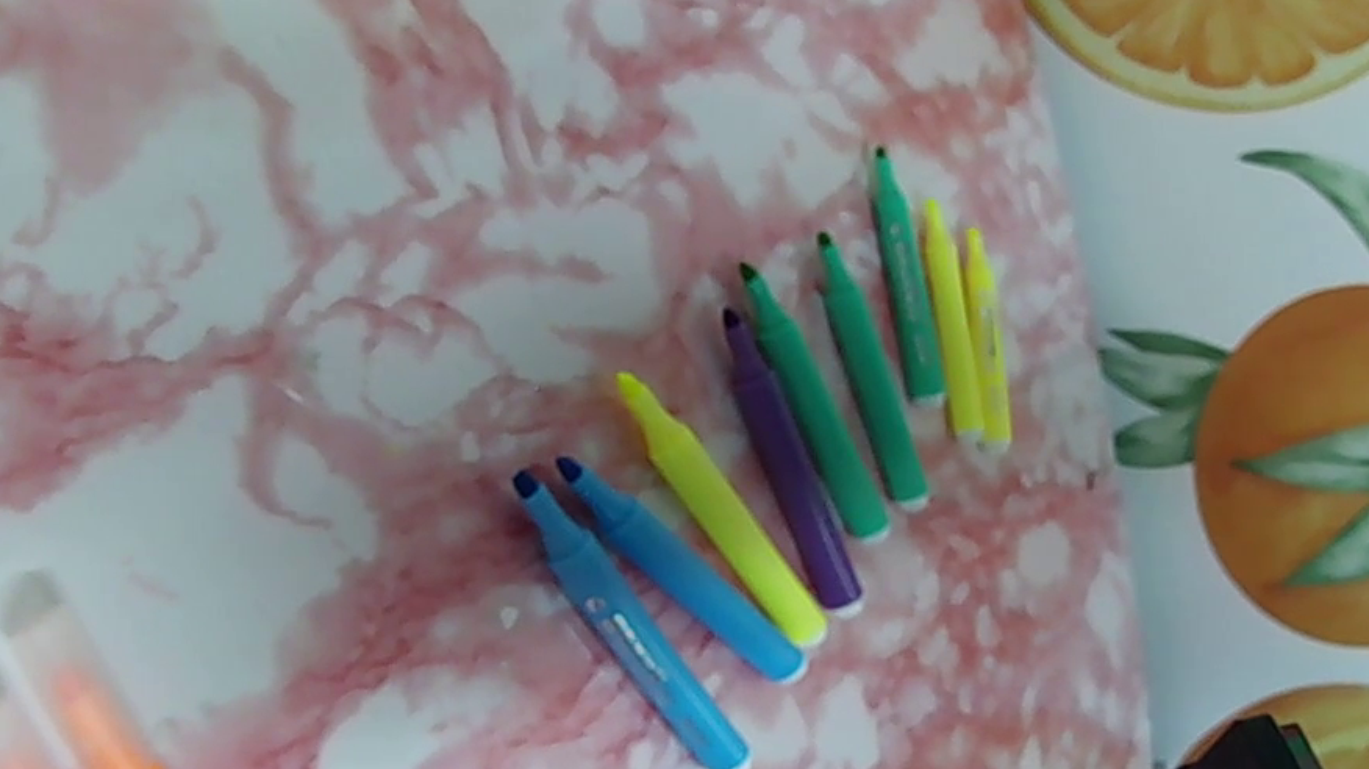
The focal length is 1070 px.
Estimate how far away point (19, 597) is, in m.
0.159
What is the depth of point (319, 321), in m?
0.232
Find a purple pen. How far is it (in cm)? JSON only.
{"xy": [761, 402], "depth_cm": 36.9}
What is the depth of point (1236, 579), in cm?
75.0
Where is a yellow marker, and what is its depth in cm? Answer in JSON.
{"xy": [679, 452], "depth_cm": 32.3}
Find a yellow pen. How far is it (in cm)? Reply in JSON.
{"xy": [983, 307], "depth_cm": 53.6}
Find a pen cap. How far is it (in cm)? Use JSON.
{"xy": [60, 663], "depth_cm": 16.4}
